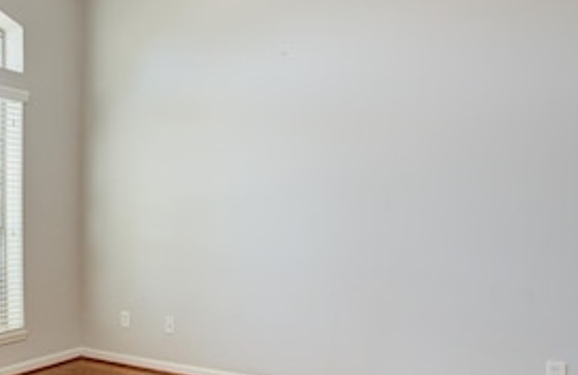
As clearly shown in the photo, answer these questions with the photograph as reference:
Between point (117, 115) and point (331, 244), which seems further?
point (117, 115)

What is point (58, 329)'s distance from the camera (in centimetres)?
438

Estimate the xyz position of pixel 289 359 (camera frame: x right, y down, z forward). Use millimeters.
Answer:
(-23, 1131, 3969)

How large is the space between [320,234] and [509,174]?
1.07 m

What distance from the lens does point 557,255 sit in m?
3.47

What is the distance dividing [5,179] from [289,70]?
2149mm

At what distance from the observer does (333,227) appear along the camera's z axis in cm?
388

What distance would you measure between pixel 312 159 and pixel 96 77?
1.96 m

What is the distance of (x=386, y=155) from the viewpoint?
3.78 meters

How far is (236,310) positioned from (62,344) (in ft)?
4.93

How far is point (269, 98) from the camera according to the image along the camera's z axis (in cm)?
407

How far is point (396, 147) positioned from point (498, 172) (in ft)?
1.78

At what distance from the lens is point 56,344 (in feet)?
14.3

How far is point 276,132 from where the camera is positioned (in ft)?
13.3

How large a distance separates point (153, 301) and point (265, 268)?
978 millimetres

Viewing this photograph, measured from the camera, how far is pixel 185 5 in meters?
4.36

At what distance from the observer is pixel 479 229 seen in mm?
3604

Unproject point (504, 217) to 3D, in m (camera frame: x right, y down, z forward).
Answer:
(1.10, 0.17, 3.56)

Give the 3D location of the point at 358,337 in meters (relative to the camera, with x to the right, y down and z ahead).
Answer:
(0.39, 0.93, 3.80)

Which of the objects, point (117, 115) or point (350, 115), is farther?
point (117, 115)
